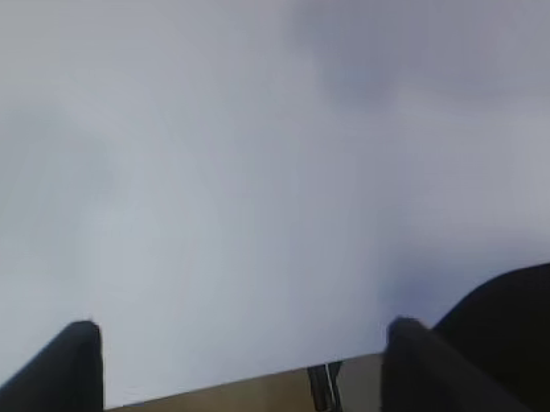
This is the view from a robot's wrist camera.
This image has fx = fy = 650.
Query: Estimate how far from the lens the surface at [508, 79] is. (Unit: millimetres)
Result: around 293mm
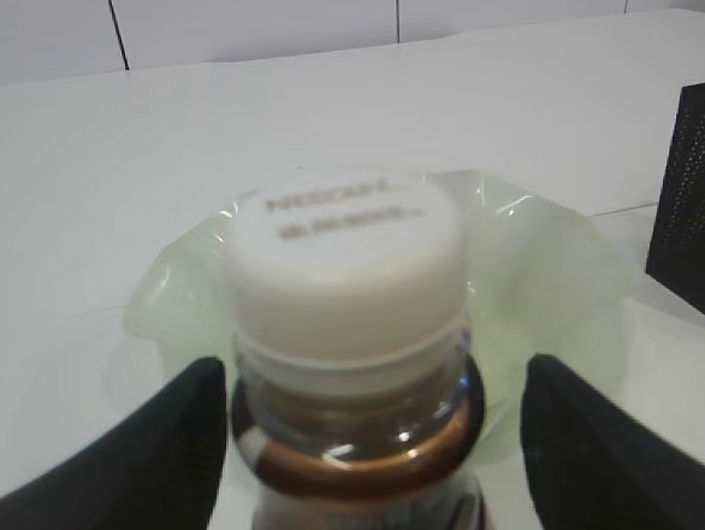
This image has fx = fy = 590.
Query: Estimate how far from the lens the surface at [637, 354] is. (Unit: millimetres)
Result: around 286mm
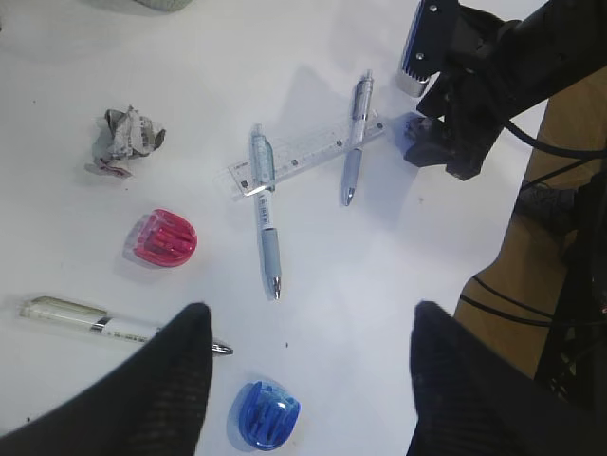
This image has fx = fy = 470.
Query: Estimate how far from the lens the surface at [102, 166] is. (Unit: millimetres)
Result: around 342mm
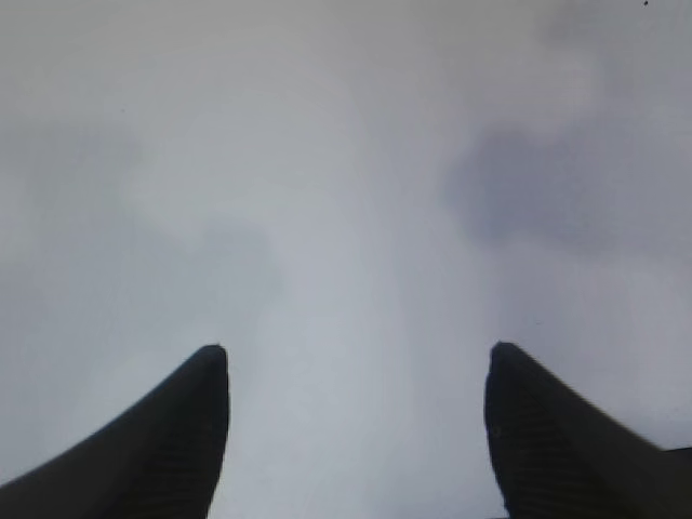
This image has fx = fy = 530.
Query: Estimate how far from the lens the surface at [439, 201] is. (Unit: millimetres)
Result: around 318mm
